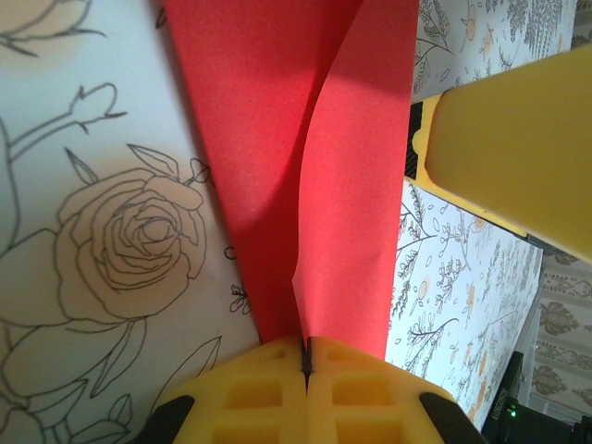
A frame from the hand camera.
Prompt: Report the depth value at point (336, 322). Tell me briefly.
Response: In camera coordinates, point (336, 322) has a depth of 104 millimeters.

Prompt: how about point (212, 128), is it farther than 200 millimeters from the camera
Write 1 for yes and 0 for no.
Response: 0

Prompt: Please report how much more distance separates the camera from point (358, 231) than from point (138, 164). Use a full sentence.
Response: Along the optical axis, point (358, 231) is offset behind point (138, 164) by 44 millimeters.

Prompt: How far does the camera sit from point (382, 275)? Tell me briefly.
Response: Point (382, 275) sits 114 millimeters from the camera.

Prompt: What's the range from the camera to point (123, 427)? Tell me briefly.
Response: The depth of point (123, 427) is 64 millimeters.

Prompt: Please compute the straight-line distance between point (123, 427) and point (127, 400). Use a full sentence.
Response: Measured in 3D, the distance from point (123, 427) to point (127, 400) is 5 millimeters.

